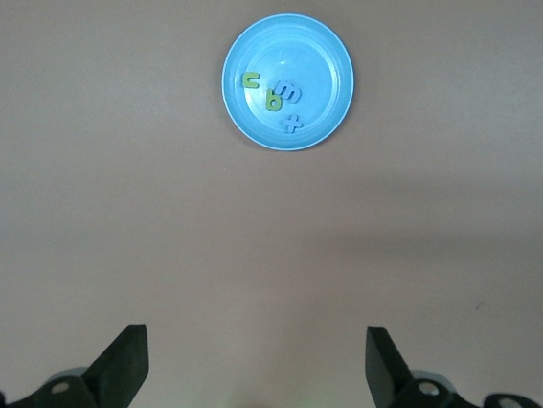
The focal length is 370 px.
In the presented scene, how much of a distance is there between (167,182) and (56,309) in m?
0.32

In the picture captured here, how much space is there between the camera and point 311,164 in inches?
23.83

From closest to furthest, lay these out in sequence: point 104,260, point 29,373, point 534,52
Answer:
point 534,52
point 104,260
point 29,373

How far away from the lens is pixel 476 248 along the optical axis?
2.022 feet

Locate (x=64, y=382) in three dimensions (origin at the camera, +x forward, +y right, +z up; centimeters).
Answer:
(10.5, -5.9, -5.1)

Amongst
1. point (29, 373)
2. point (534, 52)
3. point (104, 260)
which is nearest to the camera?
point (534, 52)

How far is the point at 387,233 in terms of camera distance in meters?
0.62

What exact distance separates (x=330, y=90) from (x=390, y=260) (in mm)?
298

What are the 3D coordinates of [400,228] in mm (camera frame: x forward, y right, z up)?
(617, 217, -41)

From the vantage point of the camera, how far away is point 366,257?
62.9 cm

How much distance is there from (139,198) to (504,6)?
2.118 ft

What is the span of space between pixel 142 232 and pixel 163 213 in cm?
5.2

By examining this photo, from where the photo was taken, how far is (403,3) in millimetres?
552

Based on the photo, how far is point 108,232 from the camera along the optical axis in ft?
2.12

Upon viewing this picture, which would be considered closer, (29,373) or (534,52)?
(534,52)

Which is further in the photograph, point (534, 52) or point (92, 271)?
point (92, 271)

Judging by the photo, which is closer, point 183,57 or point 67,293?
point 183,57

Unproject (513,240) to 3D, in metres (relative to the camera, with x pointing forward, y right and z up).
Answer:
(0.610, 0.408, -0.062)

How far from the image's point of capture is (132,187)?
2.067ft

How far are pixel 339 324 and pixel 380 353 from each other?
0.56m

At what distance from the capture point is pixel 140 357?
145 millimetres

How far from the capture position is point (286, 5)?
1.846 ft

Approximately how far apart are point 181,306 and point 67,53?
0.46m
